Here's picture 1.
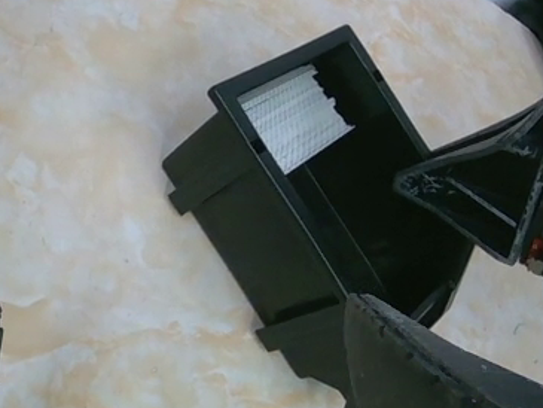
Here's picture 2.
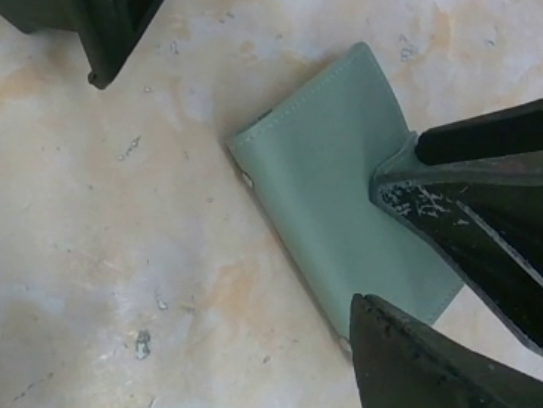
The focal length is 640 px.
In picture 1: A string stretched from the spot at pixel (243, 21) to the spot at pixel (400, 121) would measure 13.9 cm.
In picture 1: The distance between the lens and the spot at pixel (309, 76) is 37.9 cm.
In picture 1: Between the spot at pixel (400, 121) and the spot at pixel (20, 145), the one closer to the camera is the spot at pixel (20, 145).
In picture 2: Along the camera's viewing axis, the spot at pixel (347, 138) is 24.2 cm out.
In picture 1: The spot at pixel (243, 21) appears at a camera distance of 44.8 cm.
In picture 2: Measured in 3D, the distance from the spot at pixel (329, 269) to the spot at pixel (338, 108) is 5.8 cm.
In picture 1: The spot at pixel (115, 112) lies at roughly 35.5 cm from the camera.
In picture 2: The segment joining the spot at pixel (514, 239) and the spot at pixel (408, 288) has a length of 5.3 cm.
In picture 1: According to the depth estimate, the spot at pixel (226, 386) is 33.7 cm from the camera.
